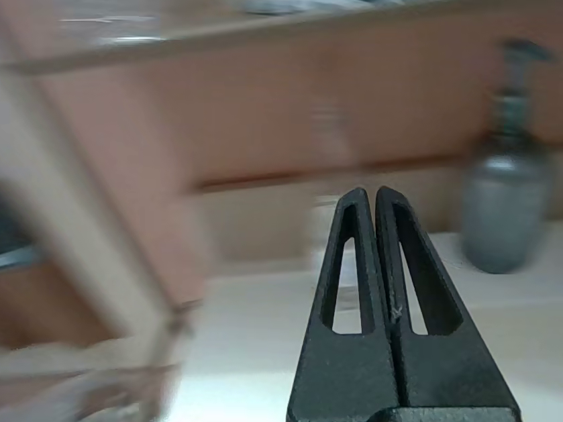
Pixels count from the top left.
Depth ordering question: point (419, 34) in front of point (272, 186) relative to the camera? (yes/no)
yes
Who's farther from the camera here, point (477, 131) or point (11, 160)?
point (11, 160)
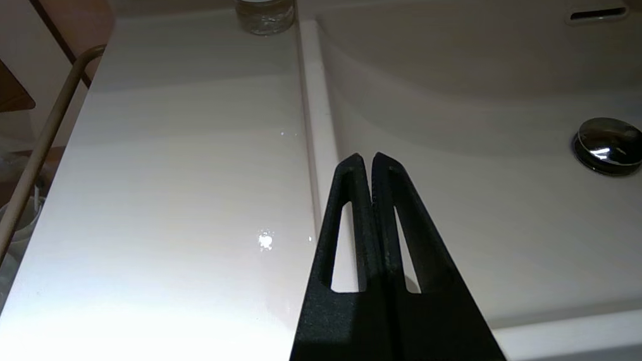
Depth ordering question: point (277, 143) in front of point (543, 337) relative to the camera? (yes/no)
no
Who's farther from the camera here, point (432, 153) or point (95, 176)?
point (432, 153)
